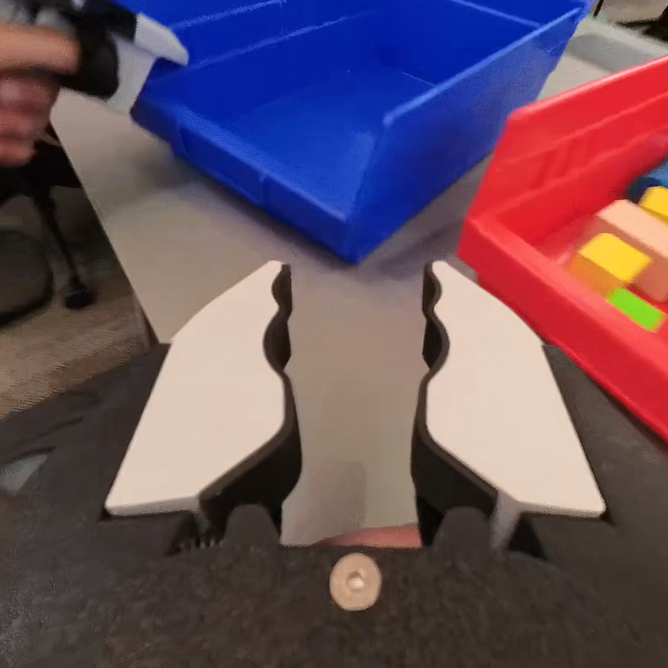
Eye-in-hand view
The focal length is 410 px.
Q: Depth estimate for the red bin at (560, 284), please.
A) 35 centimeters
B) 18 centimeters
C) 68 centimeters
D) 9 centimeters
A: B)
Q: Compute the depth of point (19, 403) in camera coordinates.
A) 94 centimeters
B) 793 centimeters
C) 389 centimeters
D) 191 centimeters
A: A)
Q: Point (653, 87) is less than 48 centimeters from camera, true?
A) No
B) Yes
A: B)
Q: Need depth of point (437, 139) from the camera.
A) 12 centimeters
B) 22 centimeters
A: B)
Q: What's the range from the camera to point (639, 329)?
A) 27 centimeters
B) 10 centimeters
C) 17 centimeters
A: C)
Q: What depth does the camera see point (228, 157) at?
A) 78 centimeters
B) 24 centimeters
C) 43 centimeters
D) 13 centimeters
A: B)
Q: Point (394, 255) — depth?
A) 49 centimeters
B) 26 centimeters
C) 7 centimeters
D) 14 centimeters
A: B)
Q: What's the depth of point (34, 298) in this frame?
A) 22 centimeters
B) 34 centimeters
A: A)
